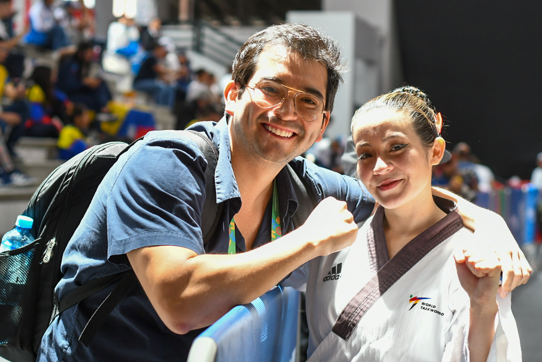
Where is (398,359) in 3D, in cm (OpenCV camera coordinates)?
(31, 44, 139)

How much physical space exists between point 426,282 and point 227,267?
580mm

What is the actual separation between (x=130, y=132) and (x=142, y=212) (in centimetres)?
601

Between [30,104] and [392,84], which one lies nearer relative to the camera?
[30,104]

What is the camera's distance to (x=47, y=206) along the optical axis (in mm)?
1498

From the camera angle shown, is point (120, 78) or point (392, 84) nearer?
point (120, 78)

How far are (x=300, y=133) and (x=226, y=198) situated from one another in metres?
0.30

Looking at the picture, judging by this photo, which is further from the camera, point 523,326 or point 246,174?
point 523,326

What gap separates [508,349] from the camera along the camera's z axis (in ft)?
4.24

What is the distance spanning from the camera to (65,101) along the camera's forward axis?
6.96 metres

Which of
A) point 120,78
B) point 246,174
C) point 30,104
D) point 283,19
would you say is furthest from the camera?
point 283,19

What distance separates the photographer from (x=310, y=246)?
48.4 inches

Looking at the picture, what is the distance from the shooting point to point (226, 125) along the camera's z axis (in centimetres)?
155

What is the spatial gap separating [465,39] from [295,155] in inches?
477

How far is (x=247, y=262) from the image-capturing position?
45.7 inches

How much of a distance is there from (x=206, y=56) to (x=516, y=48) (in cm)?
674

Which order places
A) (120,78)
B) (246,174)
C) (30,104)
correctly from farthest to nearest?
(120,78) → (30,104) → (246,174)

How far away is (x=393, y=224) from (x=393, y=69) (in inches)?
532

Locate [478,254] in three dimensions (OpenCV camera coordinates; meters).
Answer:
(0.44, 0.16, 1.22)

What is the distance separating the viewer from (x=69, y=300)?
4.49 feet

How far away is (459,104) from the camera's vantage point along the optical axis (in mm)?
13566

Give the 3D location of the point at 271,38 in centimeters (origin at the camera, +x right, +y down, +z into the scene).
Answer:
(0, -38, 154)

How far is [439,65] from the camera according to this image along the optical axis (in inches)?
527
